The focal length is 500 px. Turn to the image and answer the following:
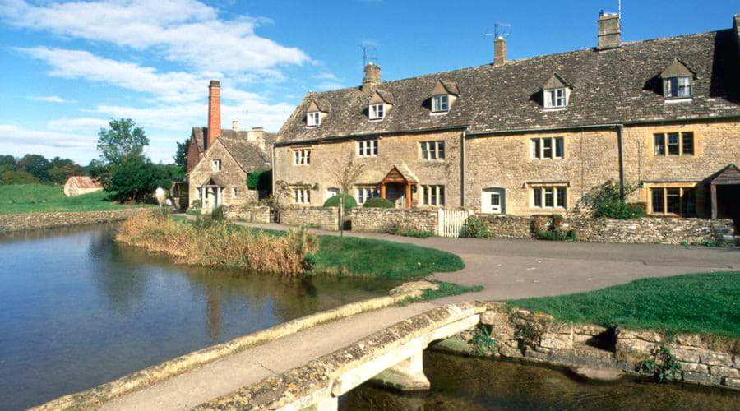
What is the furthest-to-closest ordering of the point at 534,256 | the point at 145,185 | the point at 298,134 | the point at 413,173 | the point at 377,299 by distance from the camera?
1. the point at 145,185
2. the point at 298,134
3. the point at 413,173
4. the point at 534,256
5. the point at 377,299

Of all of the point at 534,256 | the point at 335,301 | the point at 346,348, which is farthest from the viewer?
the point at 534,256

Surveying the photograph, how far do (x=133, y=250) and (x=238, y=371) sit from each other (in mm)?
23642

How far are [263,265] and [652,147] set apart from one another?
19907 millimetres

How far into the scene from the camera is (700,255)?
1755cm

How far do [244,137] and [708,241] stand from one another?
54.5m

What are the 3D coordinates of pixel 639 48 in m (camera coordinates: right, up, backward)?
(15.38, 8.95, -28.28)

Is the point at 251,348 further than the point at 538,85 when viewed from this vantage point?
No

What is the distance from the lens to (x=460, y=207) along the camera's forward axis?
92.5 ft

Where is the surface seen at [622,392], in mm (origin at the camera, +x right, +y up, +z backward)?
(4656, -3445, -9117)

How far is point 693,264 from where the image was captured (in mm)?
15891

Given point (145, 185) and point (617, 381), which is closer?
point (617, 381)

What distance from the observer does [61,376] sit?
1003cm

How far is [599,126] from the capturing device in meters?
25.9

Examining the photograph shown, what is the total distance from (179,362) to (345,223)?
21.5m

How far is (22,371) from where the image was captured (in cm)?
1038

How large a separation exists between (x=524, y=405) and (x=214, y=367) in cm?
539

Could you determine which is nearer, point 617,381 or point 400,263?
point 617,381

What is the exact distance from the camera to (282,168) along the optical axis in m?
38.5

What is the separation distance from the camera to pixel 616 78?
2738 centimetres

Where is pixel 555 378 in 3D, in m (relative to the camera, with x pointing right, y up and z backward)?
(3.65, -3.41, -9.76)

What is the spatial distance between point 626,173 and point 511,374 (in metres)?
19.4

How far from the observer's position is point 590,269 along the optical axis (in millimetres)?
15703
